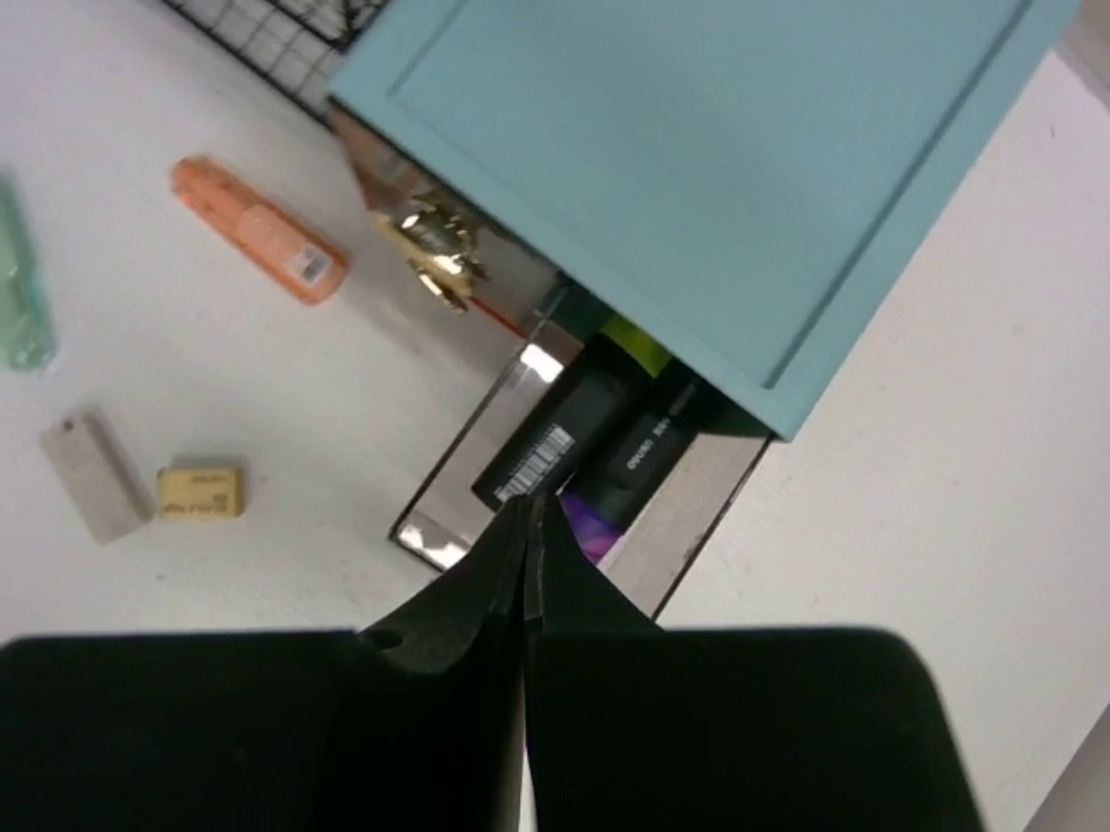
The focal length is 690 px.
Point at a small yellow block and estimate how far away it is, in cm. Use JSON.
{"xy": [191, 493], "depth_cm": 29.7}
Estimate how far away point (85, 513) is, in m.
0.294
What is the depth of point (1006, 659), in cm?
38.0
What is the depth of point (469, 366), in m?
0.331
